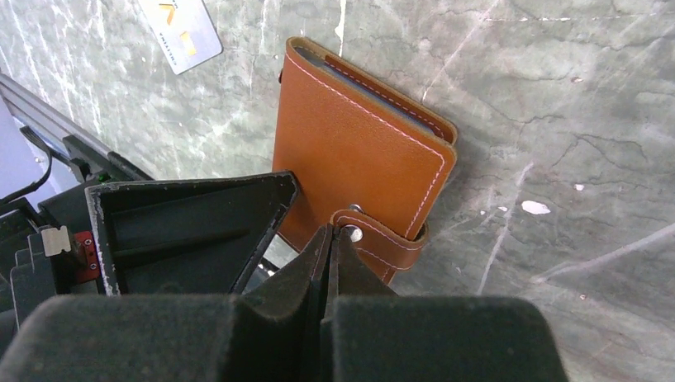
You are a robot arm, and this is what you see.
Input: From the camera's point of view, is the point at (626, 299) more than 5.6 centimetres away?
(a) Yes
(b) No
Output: (a)
